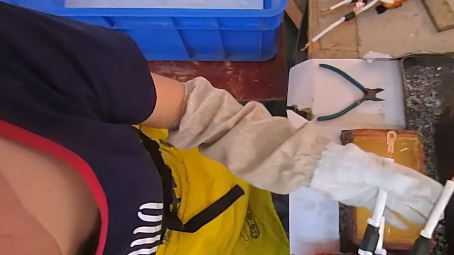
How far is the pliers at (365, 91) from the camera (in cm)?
57.5
